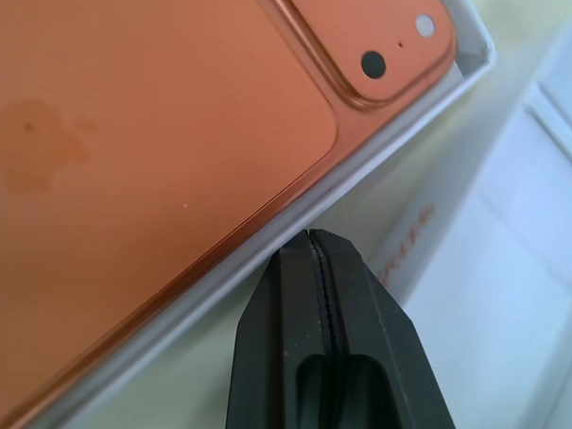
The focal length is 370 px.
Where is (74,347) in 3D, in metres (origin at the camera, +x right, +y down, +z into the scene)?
(-0.040, 0.025, 0.068)

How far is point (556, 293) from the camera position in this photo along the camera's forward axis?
12.4 centimetres

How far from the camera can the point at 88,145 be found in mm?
73

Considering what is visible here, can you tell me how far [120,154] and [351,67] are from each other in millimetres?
55

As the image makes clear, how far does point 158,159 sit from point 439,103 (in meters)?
0.073

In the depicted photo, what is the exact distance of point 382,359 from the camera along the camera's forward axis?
0.057 meters

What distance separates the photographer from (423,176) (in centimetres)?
11.2

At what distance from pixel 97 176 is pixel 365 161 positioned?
6.0cm

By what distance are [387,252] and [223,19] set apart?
7.3 cm

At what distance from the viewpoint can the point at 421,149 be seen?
11.3 centimetres

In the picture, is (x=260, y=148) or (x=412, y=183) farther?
(x=412, y=183)

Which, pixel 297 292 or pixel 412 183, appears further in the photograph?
pixel 412 183

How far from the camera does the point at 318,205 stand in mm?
87

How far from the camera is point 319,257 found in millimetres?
76

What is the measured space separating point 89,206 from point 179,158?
0.020 meters

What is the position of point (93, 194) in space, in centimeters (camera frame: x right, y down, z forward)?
(-3.8, -0.4, 7.2)

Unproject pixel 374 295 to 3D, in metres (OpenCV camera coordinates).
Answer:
(0.016, 0.015, 0.068)

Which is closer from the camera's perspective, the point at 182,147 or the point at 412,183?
the point at 182,147

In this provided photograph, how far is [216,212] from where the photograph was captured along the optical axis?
7.8 cm

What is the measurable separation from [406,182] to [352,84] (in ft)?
0.121

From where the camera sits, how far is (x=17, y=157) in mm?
69
